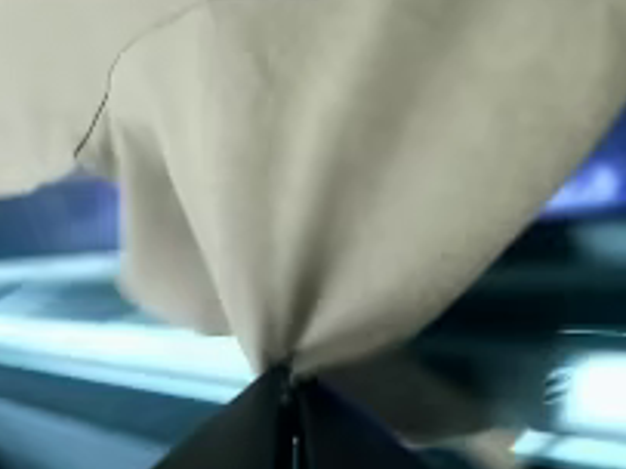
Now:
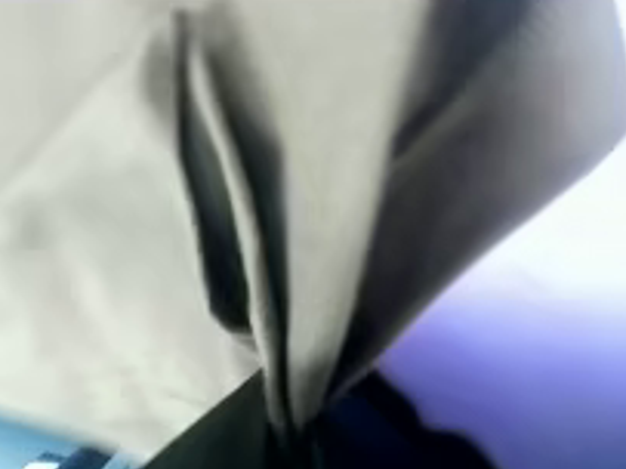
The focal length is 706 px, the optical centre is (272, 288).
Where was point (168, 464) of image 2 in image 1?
on the gripper
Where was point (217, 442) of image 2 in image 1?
on the gripper
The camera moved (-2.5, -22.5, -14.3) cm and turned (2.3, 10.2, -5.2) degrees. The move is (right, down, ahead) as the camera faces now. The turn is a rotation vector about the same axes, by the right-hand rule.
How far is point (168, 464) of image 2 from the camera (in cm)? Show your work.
Same point in image 1: it moves with the camera, so can't triangulate
Estimated depth ~ 11.4 cm
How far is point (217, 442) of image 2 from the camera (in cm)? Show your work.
Same point in image 1: it moves with the camera, so can't triangulate
Estimated depth ~ 12.1 cm
